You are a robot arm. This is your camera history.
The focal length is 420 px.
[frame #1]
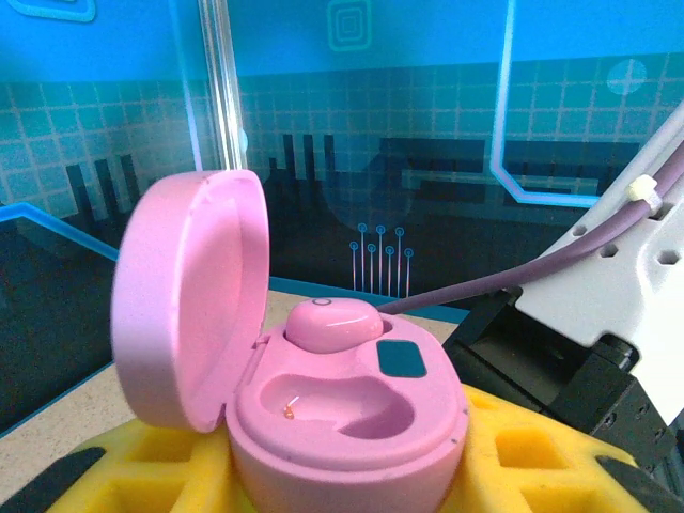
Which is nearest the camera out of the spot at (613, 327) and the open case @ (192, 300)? the open case @ (192, 300)
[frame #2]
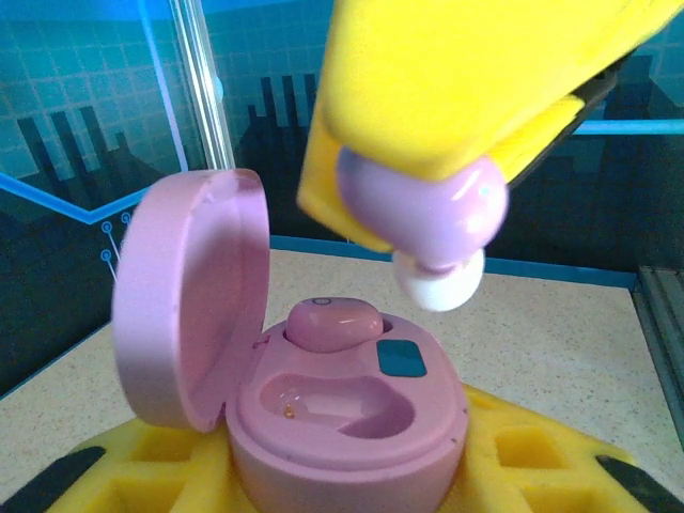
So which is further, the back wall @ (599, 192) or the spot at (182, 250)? the back wall @ (599, 192)
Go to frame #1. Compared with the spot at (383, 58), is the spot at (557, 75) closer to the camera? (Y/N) Y
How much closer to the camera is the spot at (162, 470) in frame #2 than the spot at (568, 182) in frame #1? 0.557 m
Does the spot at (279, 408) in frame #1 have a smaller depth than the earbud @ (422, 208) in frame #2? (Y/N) N
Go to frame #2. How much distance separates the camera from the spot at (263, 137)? approximately 0.772 m
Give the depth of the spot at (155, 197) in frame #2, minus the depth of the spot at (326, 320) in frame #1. -0.027 m
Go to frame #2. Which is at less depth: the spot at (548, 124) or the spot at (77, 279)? the spot at (548, 124)
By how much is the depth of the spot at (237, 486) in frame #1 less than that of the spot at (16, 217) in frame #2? 0.457 m
